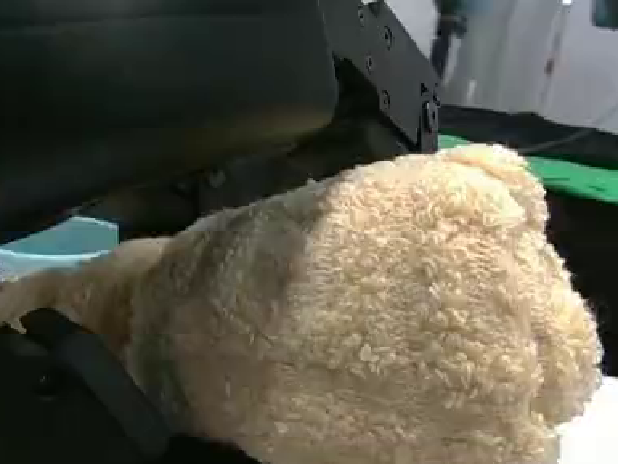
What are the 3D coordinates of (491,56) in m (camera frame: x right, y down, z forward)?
(0.519, -0.496, 1.807)

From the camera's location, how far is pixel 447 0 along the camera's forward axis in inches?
29.25

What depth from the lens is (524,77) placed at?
1.812 metres

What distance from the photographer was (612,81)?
1737 millimetres

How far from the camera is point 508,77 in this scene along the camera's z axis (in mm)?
1825

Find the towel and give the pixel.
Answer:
(387,333)

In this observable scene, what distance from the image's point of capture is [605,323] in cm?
75.9

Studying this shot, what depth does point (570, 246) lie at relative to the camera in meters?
0.763

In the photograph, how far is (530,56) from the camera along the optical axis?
5.892ft

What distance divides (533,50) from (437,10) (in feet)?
3.817

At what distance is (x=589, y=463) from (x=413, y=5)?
1606mm

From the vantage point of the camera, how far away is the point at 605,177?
0.847m

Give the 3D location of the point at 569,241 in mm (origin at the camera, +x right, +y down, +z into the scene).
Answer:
(320, 12, 763)
